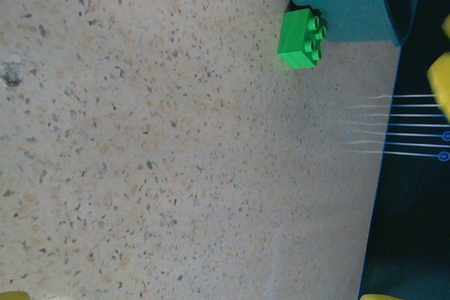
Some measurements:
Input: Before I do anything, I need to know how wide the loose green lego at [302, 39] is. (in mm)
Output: around 32 millimeters
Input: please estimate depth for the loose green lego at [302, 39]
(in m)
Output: around 0.234 meters
